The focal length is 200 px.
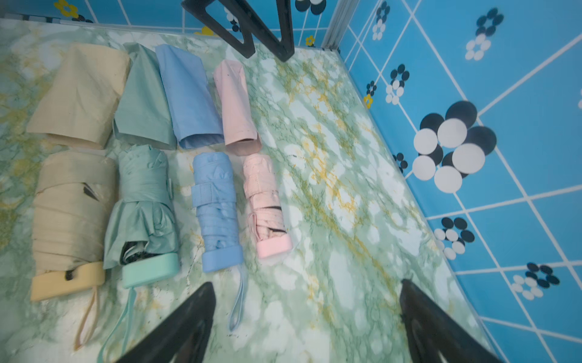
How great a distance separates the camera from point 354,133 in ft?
1.711

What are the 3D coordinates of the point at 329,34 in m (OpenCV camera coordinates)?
(0.084, -0.422, 0.640)

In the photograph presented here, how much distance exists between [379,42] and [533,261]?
0.528 metres

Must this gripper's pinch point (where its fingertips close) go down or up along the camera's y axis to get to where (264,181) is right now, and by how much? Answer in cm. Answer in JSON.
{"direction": "up", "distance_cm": 4.4}

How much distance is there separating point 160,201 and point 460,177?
532 mm

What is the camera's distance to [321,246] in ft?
1.186

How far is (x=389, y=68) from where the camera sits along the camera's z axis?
509mm

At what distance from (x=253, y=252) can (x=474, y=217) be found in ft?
1.414

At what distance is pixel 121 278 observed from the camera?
252 millimetres

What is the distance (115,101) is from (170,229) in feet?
0.759

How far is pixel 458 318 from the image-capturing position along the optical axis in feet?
1.323

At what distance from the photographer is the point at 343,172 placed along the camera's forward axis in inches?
17.85

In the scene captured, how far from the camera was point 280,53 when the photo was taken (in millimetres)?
181

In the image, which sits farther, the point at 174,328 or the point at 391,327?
the point at 391,327

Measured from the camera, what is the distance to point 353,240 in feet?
1.279

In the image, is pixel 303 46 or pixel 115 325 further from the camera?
pixel 303 46

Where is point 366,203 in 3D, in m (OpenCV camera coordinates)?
(0.138, 0.052, 0.439)

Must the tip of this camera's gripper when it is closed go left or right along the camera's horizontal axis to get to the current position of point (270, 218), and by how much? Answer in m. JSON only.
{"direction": "left", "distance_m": 0.049}

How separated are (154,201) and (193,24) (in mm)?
452

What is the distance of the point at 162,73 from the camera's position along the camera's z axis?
347 mm

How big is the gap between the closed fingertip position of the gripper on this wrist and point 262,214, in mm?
228

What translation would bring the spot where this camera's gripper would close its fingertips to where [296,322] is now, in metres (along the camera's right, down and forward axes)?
(-0.009, 0.148, 0.204)

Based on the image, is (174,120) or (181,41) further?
(181,41)

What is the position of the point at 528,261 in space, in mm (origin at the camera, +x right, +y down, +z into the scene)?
(391, 136, 351)

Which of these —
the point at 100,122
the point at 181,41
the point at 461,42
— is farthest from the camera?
the point at 181,41

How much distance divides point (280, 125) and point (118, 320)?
1.220ft

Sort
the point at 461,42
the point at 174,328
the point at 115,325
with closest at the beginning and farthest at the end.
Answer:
the point at 174,328 → the point at 115,325 → the point at 461,42
